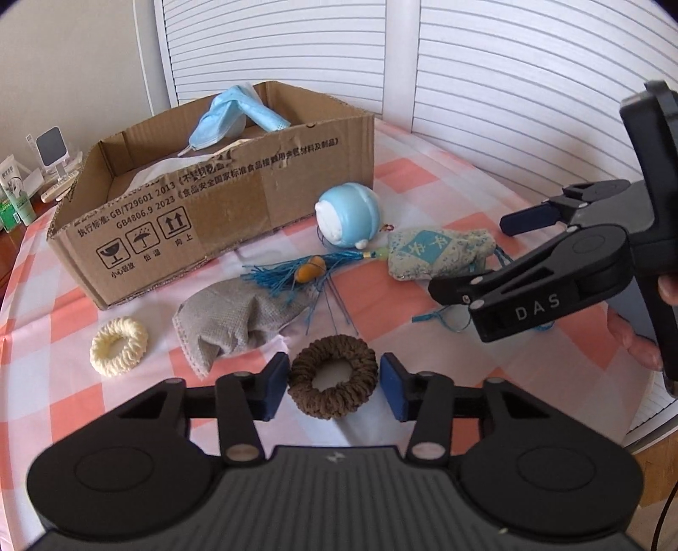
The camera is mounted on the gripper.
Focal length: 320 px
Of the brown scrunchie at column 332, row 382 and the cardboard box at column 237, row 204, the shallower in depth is the brown scrunchie.
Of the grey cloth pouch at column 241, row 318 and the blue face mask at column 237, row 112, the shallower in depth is the grey cloth pouch.
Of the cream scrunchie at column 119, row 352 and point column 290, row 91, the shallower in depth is the cream scrunchie at column 119, row 352.
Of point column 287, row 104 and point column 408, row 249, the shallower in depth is point column 408, row 249.
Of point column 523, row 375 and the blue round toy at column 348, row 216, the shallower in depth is point column 523, row 375.
